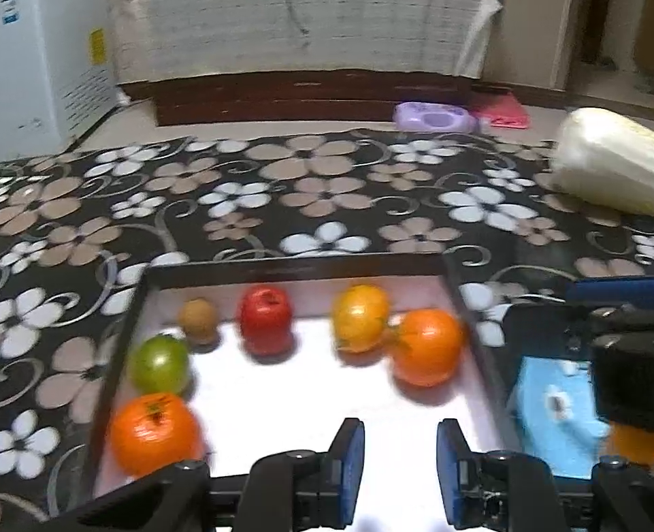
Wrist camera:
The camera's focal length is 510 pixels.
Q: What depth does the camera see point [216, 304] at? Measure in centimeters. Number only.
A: 29
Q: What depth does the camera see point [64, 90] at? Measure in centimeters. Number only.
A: 160
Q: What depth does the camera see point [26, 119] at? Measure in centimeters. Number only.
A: 154
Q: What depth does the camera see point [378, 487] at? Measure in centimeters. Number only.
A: 21
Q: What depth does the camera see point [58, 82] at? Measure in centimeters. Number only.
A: 153
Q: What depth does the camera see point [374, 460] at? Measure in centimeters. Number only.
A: 22
